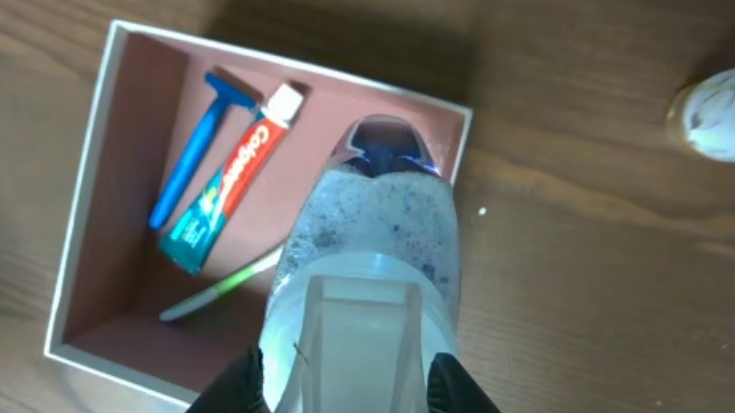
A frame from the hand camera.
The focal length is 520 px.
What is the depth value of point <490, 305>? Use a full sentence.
Point <490, 305> is at a depth of 34.5 centimeters.
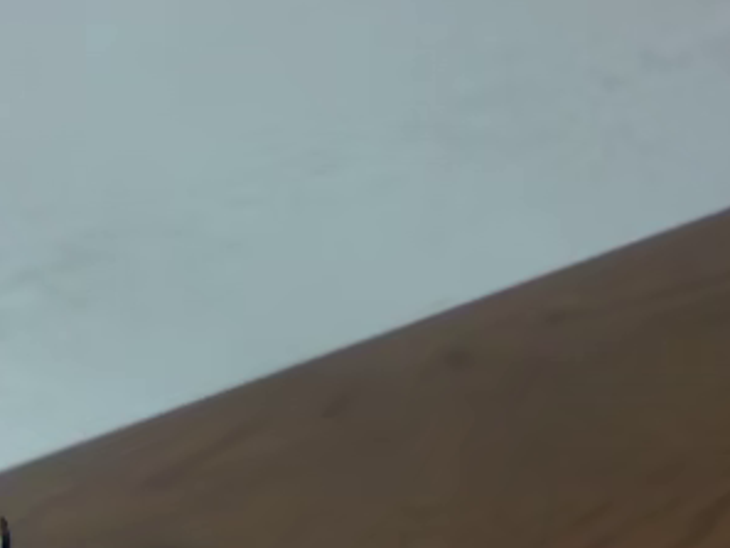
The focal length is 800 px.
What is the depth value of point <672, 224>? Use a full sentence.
Point <672, 224> is at a depth of 63.8 centimeters.
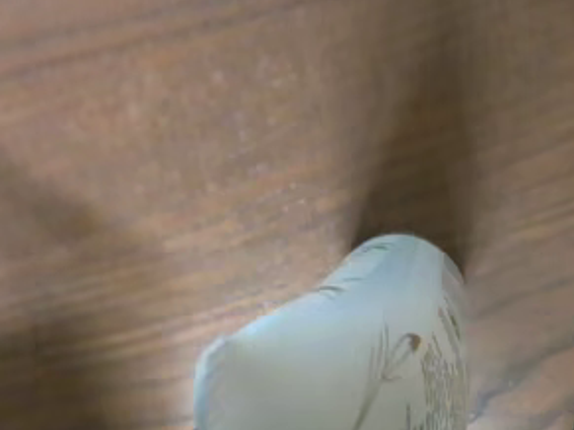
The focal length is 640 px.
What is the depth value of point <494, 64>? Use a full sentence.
Point <494, 64> is at a depth of 23.3 centimeters.
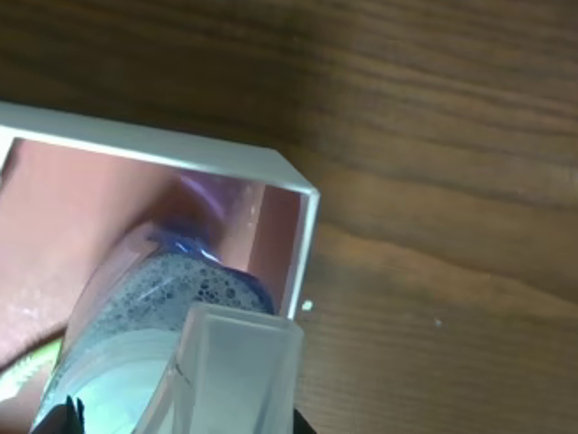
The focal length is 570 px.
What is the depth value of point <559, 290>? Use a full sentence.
Point <559, 290> is at a depth of 25.9 centimeters.
